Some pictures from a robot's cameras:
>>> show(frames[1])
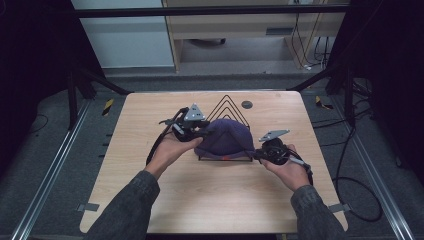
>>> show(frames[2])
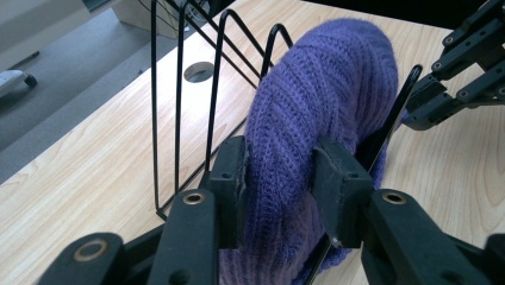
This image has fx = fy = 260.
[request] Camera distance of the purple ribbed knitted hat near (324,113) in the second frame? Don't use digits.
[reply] ten centimetres
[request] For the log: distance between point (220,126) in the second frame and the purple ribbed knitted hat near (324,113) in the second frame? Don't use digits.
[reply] twenty-four centimetres
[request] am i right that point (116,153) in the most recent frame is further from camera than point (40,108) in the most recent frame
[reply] no
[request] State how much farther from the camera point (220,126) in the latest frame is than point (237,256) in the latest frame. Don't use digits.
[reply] twenty-three centimetres
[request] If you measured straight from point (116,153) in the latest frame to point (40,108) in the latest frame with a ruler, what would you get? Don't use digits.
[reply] one hundred thirty-five centimetres
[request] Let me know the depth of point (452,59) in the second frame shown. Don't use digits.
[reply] twenty-one centimetres
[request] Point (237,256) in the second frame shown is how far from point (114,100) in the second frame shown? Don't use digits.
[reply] thirty-six centimetres
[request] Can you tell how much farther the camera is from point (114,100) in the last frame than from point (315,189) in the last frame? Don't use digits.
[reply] twenty-nine centimetres
